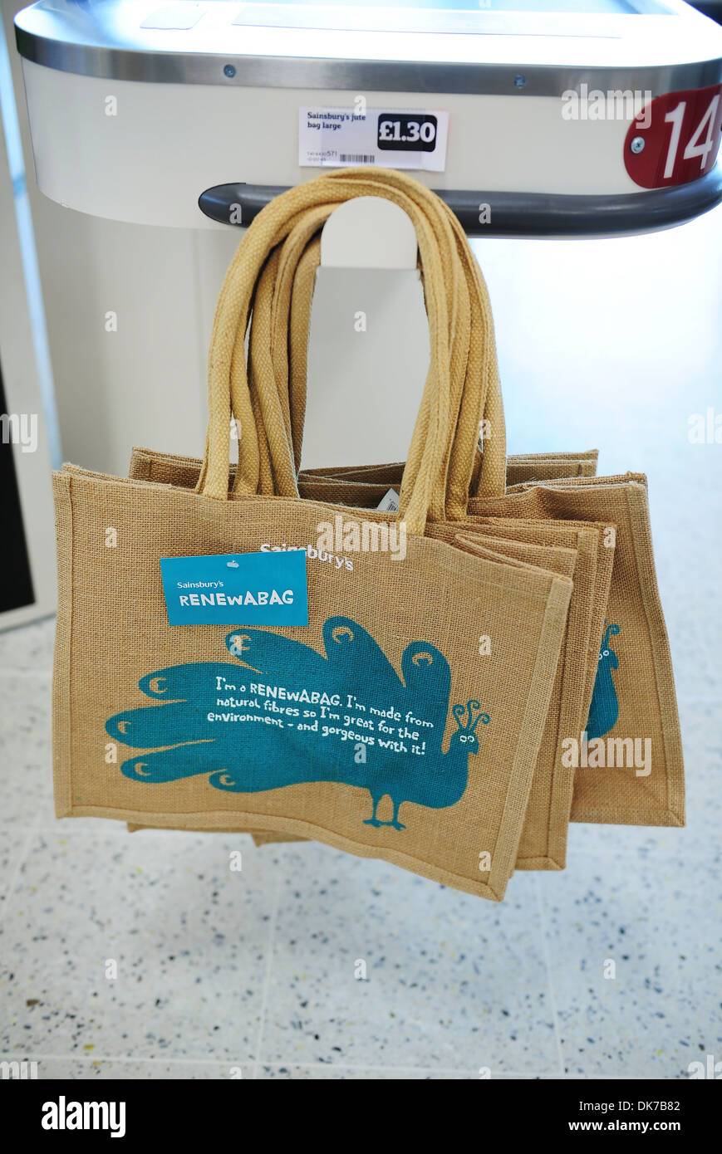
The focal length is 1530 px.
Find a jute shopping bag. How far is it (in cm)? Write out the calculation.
Position in the image: (348, 641)
Edges: (296, 831), (348, 179)
Span in the image = √((348 - 296)² + (831 - 179)²) = 654 px
Physical span ≈ 53.9 cm
Depth = focal length · physical span / span in the image = 1530 · 53.9 / 654 = 126.1 cm
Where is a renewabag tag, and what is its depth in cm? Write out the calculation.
Position in the image: (237, 589)
Edges: (163, 589), (306, 589)
Span in the image = 306 - 163 = 143 px
Physical span ≈ 11.6 cm
Depth = focal length · physical span / span in the image = 1530 · 11.6 / 143 = 124.1 cm
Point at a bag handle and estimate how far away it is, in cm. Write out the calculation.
Position in the image: (271, 405)
Edges: (281, 491), (405, 177)
Span in the image = √((405 - 281)² + (491 - 177)²) = 338 px
Physical span ≈ 26.6 cm
Depth = focal length · physical span / span in the image = 1530 · 26.6 / 338 = 120.4 cm
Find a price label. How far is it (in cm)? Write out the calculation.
Position in the image: (372, 138)
Edges: (298, 135), (444, 139)
Span in the image = √((444 - 298)² + (139 - 135)²) = 146 px
Physical span ≈ 13.1 cm
Depth = focal length · physical span / span in the image = 1530 · 13.1 / 146 = 137.3 cm
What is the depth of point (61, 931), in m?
1.704
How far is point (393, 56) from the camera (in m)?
1.344
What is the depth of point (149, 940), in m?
1.696
